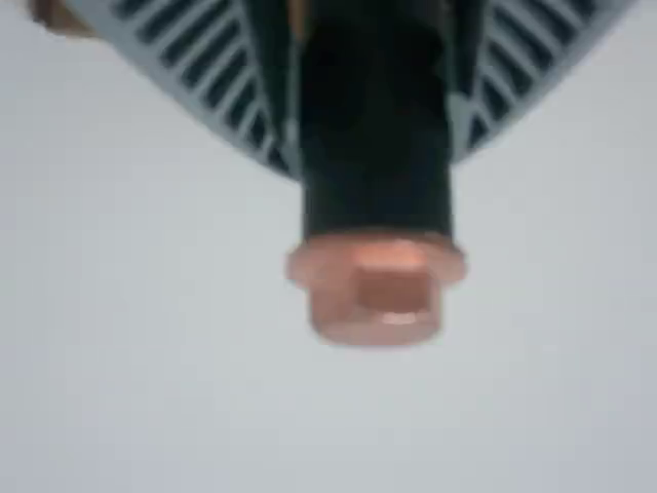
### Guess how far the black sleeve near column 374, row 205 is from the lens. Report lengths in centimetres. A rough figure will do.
11 centimetres.

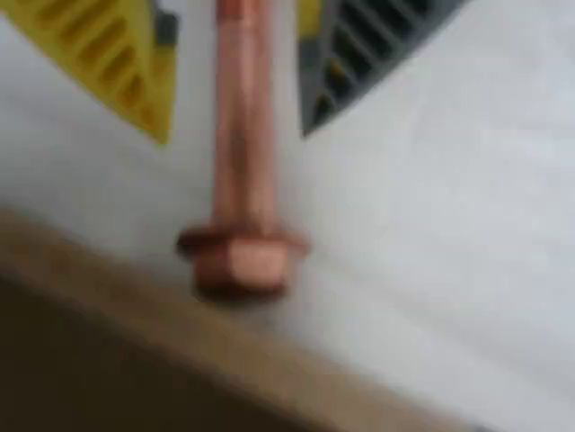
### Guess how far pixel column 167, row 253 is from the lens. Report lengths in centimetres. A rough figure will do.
15 centimetres.

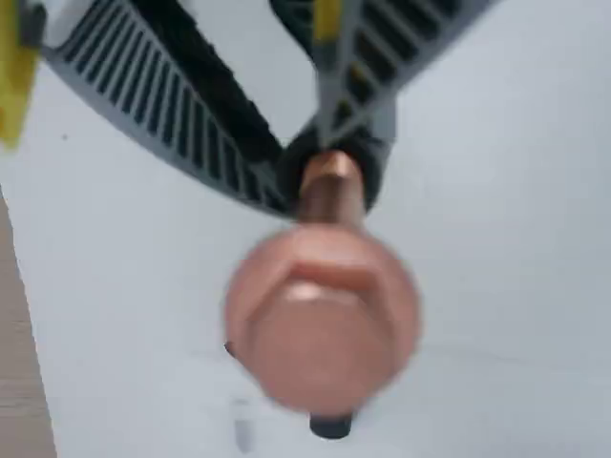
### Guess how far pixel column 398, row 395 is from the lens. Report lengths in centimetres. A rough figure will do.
33 centimetres.

